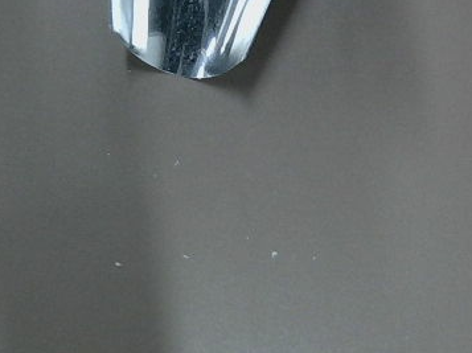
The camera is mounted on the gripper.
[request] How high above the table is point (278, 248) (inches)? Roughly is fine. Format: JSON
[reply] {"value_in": 0}
